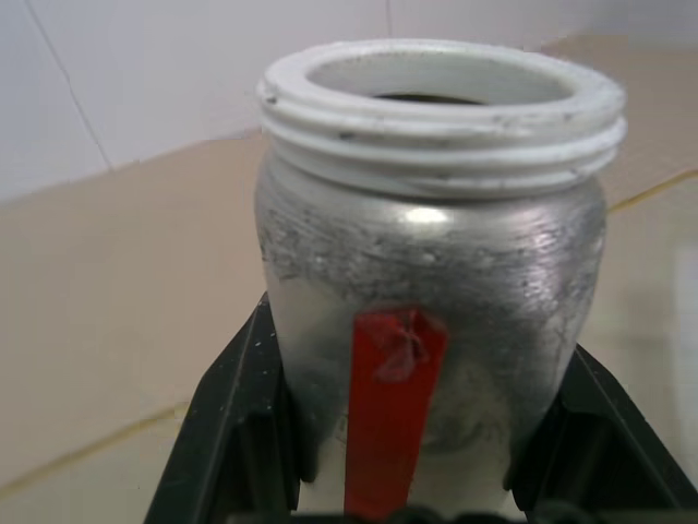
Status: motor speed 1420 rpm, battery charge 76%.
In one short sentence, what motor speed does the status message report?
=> The status message reports a motor speed of 1420 rpm.
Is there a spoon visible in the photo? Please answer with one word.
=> No
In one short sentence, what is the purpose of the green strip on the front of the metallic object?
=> The strip on the front is red rather than green, and its purpose is not evident from the photo.
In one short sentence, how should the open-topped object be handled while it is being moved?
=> It should be kept upright and gripped securely by its sides, so that any contents do not spill.
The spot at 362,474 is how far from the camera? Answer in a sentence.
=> It's 62 millimeters away.
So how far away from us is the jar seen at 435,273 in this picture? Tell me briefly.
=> 52 millimeters, roughly.
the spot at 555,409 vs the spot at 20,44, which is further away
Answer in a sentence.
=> The spot at 20,44 is further away.
